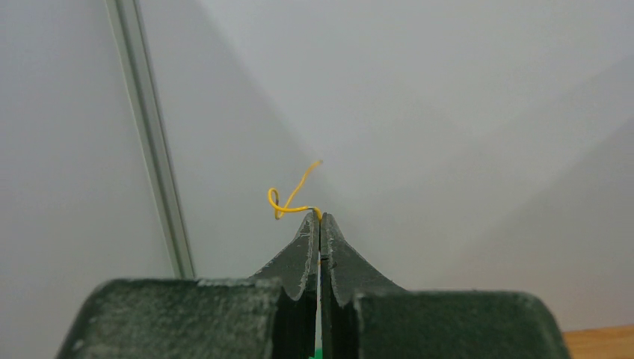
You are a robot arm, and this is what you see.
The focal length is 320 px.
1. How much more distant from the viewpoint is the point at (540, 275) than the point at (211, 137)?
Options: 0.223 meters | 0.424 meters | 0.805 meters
0.223 meters
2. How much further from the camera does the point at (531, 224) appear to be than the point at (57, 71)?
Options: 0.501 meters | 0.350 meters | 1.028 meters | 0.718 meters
0.350 meters
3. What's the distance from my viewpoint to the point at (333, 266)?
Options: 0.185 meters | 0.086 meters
0.086 meters
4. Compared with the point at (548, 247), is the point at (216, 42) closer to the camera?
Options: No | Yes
Yes
